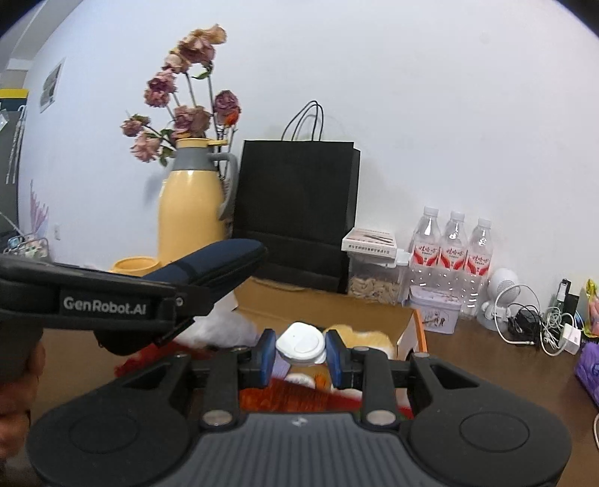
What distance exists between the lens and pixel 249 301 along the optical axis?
48.9cm

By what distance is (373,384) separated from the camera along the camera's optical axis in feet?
0.235

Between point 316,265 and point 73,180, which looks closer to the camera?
point 316,265

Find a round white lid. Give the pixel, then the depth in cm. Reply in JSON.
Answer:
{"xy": [300, 343], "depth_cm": 14.4}

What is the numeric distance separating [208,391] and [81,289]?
66mm

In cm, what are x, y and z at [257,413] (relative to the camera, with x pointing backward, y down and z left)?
(-5.8, 3.3, 1.0)

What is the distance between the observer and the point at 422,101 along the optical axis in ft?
1.628

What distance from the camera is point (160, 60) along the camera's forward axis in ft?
2.229

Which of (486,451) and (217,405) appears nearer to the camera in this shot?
(486,451)

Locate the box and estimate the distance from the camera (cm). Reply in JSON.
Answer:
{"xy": [330, 315], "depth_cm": 44.6}

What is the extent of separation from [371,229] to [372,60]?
16.38 inches

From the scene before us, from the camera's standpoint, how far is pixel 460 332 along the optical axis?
0.485 m

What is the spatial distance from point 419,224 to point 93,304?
60.4 cm

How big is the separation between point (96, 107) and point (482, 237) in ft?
4.860

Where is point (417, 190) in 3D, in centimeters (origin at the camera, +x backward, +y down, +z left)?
(-55.8, -17.6, -25.7)

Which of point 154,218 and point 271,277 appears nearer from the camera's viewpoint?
point 271,277

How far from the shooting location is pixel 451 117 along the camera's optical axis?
48.3cm

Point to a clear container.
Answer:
(374, 285)

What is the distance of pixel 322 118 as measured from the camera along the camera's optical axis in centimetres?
58.4

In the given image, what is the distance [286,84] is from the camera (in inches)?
23.07
